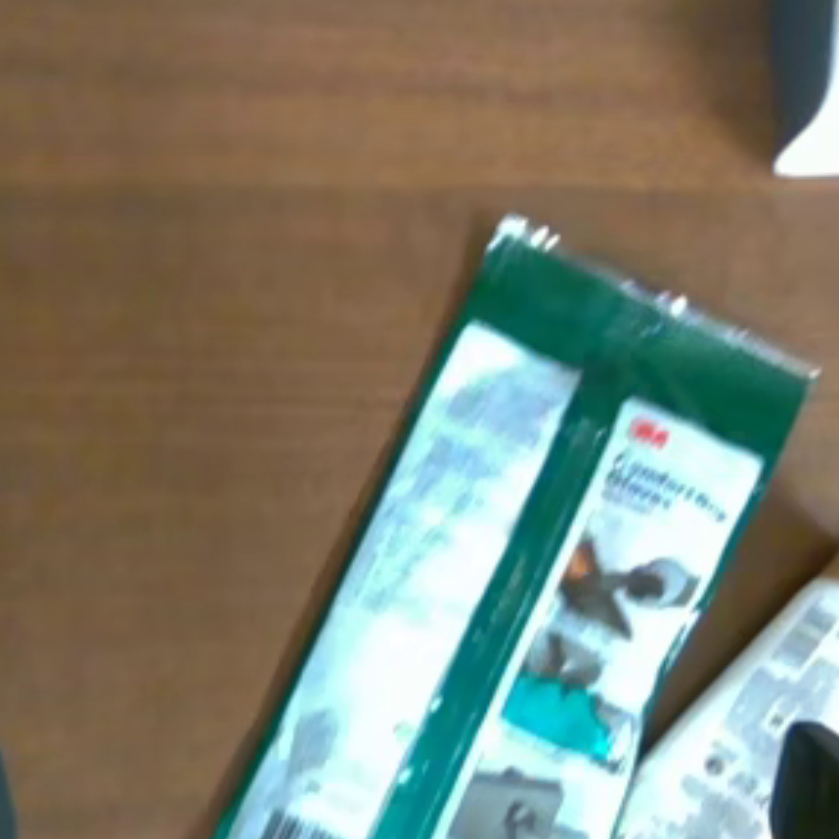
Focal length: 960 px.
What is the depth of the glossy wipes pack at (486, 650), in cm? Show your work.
Physical span: about 12.5 cm
Opposite edges: (340, 583), (644, 723)
Span in pixels = sqrt((644 - 340)^2 + (723 - 583)^2) = 335 px
Distance from the camera = focal length * physical span / span in pixels = 960 * 12.5 / 335 = 35.8 cm
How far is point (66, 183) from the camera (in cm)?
36.7
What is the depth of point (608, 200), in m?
0.403
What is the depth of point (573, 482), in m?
0.369
